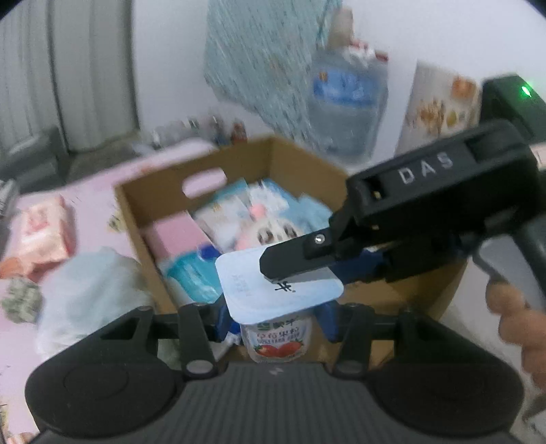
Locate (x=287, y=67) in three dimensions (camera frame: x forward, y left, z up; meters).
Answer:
(1.090, -0.061, 0.831)

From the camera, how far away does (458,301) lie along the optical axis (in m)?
0.74

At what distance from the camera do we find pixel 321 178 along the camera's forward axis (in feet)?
1.29

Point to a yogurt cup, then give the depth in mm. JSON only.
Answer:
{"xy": [278, 336], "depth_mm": 129}

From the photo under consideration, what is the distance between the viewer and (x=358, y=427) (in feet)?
0.13

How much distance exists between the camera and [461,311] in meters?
0.74

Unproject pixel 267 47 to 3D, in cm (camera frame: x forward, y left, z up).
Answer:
(113.0, 4.6, 101.0)

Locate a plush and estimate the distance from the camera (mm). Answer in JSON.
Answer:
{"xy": [259, 229], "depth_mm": 315}

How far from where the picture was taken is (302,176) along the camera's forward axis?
42.6 cm

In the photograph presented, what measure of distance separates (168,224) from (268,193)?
0.601 feet

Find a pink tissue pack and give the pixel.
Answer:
[44, 232]

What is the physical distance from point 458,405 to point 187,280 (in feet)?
0.95

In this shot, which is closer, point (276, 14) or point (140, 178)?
point (140, 178)

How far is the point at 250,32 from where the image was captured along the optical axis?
1.16 metres

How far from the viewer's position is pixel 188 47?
152.0cm

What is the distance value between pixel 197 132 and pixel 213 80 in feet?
1.45

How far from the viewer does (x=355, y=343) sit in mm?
72

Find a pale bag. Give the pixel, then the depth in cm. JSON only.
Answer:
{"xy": [91, 283], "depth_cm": 18.4}

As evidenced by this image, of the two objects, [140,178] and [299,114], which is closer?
[140,178]

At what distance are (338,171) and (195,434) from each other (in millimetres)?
368
